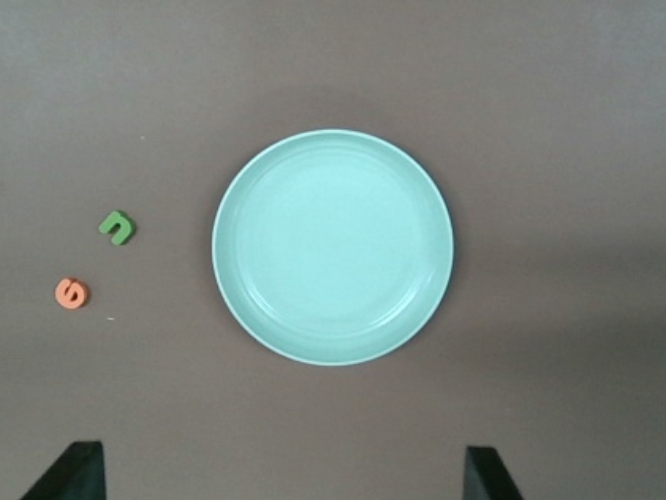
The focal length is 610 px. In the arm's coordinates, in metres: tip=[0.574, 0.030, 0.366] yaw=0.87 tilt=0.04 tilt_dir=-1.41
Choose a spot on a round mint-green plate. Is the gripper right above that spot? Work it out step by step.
Round mint-green plate: pixel (331, 227)
Where the gripper would land: (324, 243)
Offset right in the picture ≈ 0.005 m
Offset up in the picture ≈ 0.014 m
Picture right, in the arm's axes = (cos(yaw), sin(yaw)) = (cos(0.87), sin(0.87)) = (0.645, 0.764)
Picture up, in the arm's axes = (-sin(yaw), cos(yaw)) = (-0.764, 0.645)
Move = offset right * picture right + offset up * picture up = 0.005 * (0.645, 0.764) + 0.014 * (-0.764, 0.645) = (-0.007, 0.013) m
New position = tip + move = (0.574, 0.030) + (-0.007, 0.013) = (0.567, 0.043) m
Distance to move = sqrt((-0.007)^2 + 0.013^2) = 0.015 m
Lined up (within 0.02 m)? 0.015 < 0.02, so yes
